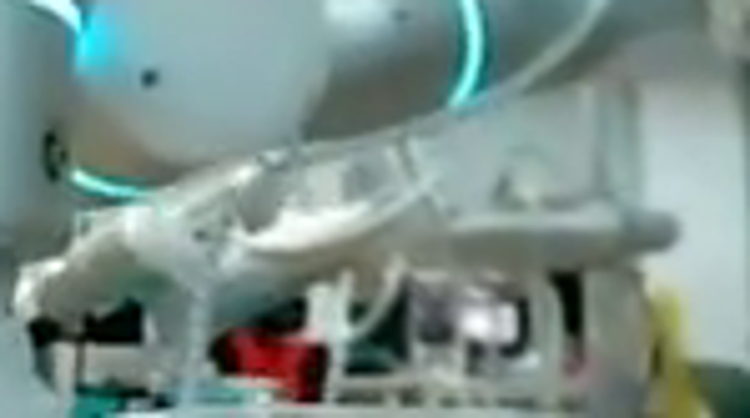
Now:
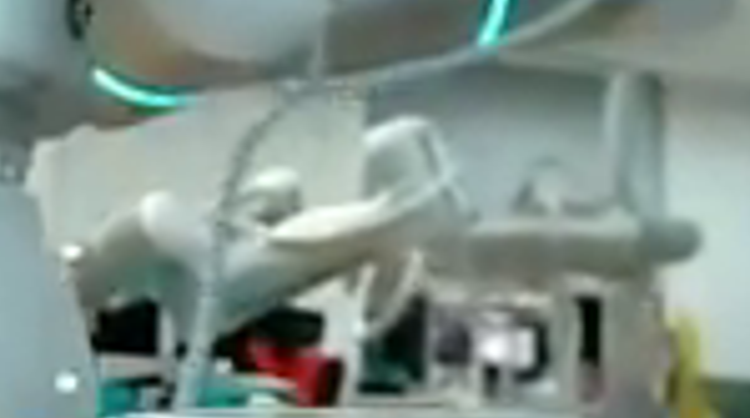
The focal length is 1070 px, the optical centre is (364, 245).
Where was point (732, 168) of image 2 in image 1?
[709, 142]
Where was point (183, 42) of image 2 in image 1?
[157, 152]
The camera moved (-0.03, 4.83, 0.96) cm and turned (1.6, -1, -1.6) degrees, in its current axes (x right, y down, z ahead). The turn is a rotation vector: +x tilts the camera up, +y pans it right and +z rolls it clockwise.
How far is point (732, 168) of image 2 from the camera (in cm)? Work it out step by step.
In image 1: (709, 142)
Lens distortion: too large to triangulate
Depth ≈ 461.3 cm
